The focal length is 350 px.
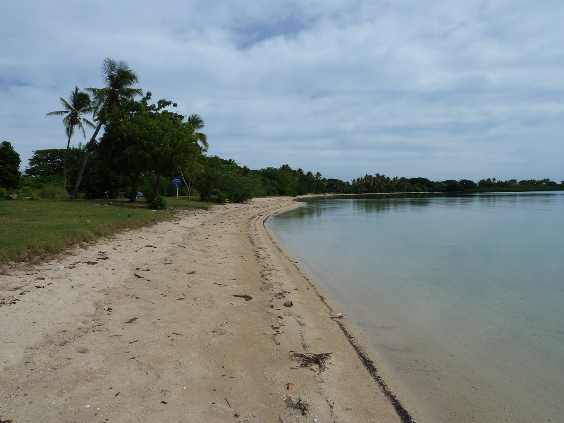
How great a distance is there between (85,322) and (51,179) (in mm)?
46184

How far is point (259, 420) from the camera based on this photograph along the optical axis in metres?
3.09

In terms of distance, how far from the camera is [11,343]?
12.2 ft

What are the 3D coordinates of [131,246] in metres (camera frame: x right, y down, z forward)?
(-4.03, 0.95, 9.44)

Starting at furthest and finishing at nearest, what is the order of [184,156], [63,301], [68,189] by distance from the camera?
[68,189]
[184,156]
[63,301]

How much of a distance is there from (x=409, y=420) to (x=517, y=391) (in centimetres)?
174

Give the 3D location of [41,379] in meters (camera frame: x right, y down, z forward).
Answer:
(-2.22, 1.55, 3.25)

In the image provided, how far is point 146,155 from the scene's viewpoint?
2072cm

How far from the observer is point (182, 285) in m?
6.88

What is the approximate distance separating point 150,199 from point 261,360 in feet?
60.4

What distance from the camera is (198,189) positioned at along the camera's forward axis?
125ft

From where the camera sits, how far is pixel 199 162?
38906mm

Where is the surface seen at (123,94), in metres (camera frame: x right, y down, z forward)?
(-12.35, -9.13, 27.44)

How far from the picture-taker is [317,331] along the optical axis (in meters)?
5.34

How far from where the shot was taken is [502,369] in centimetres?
465

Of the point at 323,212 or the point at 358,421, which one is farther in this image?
the point at 323,212

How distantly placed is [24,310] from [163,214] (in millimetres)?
13554

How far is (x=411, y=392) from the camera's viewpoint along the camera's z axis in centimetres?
391

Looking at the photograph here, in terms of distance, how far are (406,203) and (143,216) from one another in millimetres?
51978

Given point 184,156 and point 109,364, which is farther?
point 184,156

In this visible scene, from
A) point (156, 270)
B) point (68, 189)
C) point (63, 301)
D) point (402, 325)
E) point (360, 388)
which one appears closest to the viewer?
point (360, 388)

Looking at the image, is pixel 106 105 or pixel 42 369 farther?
pixel 106 105

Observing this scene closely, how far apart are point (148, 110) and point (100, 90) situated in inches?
141
